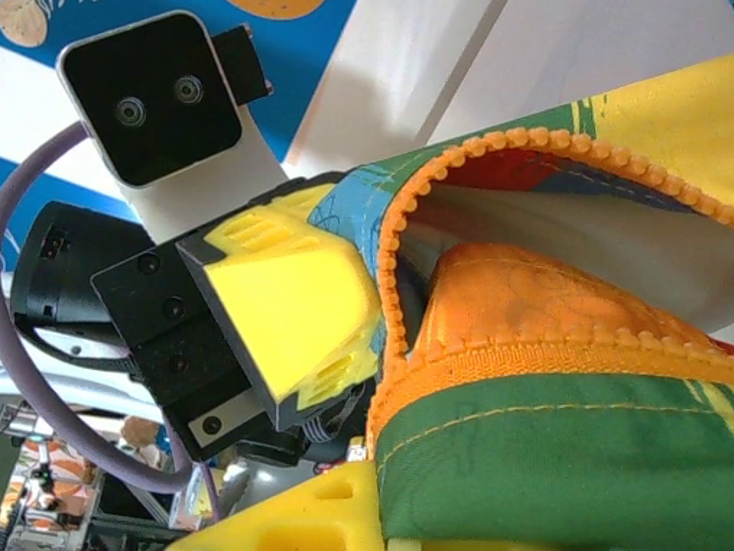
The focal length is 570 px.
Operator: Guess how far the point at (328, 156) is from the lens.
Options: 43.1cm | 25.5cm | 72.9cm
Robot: 72.9cm
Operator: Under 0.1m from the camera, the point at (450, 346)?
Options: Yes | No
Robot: Yes
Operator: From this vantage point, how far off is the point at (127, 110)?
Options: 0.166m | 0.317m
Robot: 0.166m
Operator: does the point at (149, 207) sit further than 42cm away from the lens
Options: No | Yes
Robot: No
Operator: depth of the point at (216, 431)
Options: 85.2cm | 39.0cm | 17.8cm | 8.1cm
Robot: 17.8cm
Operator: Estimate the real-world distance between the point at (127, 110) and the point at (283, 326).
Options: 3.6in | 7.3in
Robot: 3.6in
